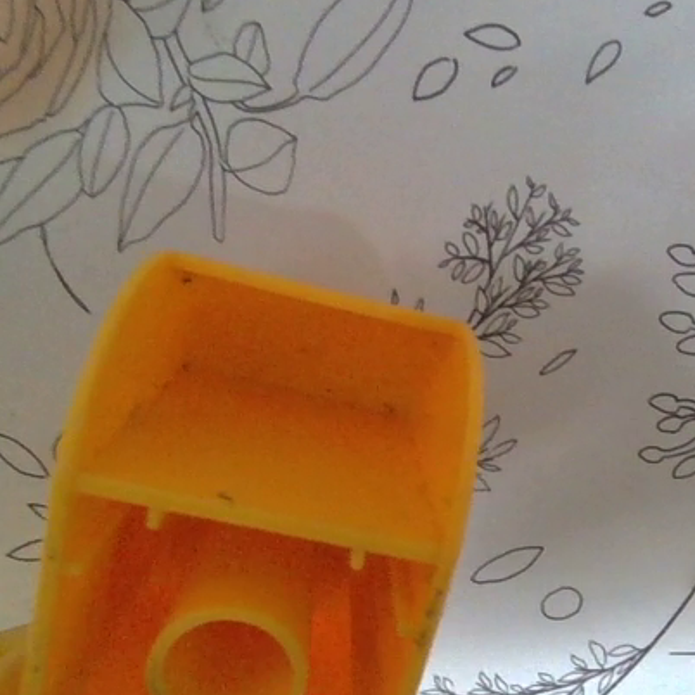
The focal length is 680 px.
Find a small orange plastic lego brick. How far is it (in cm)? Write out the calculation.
Pixel: (265, 478)
Edges: (51, 518), (434, 631)
Size in the image = √((434 − 51)² + (631 − 518)²) = 399 px
Physical size ≈ 3.3 cm
Distance from the camera = focal length × physical size / size in the image = 680 × 3.3 / 399 = 5.6 cm
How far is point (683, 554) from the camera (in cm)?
10.3
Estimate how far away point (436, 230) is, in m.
0.088
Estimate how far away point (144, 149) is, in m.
0.083
